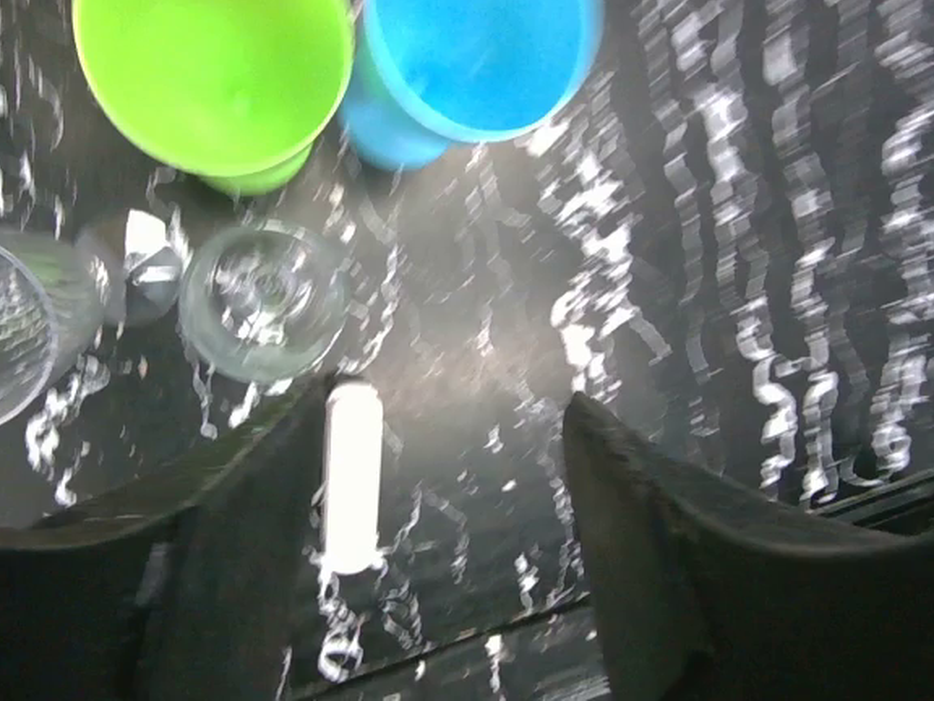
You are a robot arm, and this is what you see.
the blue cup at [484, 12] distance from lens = 27.2cm
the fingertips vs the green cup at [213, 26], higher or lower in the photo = lower
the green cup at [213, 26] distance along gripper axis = 13.6cm
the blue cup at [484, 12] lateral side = right
